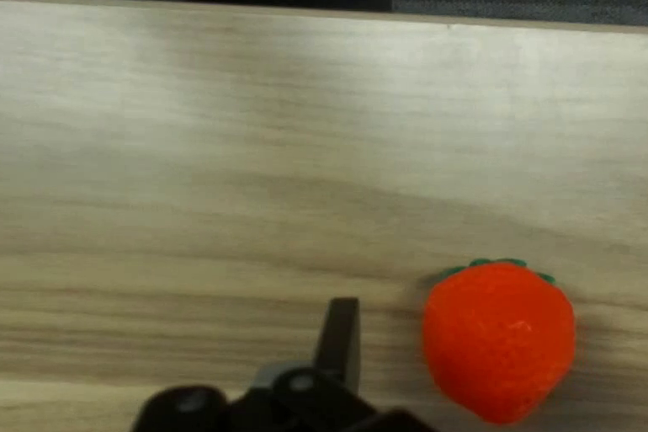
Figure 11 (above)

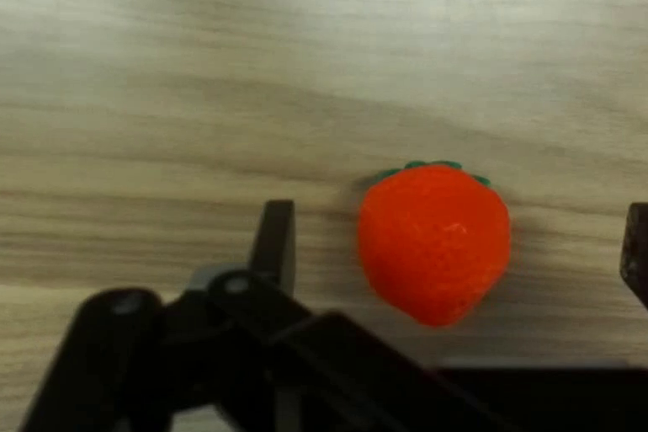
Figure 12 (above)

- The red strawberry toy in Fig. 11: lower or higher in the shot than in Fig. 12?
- lower
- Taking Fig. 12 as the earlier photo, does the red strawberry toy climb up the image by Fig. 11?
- no
